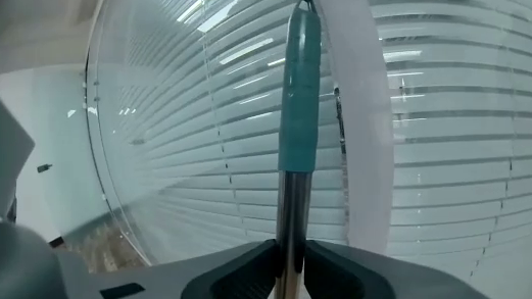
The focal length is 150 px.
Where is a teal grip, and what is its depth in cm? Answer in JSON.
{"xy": [299, 113], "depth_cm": 9.3}
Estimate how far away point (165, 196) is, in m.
0.289
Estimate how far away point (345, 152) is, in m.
0.130
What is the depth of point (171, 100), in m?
0.200
